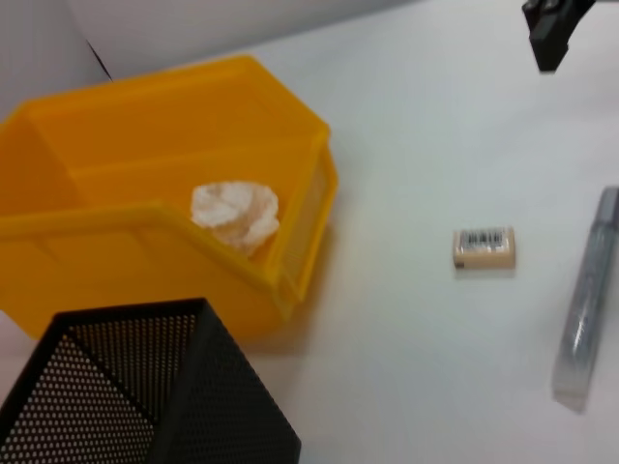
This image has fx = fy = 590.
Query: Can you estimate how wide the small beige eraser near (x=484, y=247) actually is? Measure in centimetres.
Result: approx. 3.2 centimetres
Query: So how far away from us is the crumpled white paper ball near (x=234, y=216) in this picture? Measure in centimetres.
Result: approx. 36.9 centimetres
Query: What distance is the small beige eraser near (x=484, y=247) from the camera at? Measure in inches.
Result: approx. 12.8 inches
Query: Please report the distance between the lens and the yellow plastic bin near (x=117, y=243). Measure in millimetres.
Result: approx. 291 millimetres
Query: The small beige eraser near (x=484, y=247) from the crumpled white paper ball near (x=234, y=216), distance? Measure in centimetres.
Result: approx. 15.0 centimetres
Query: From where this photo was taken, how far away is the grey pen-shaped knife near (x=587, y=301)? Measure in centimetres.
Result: approx. 28.0 centimetres
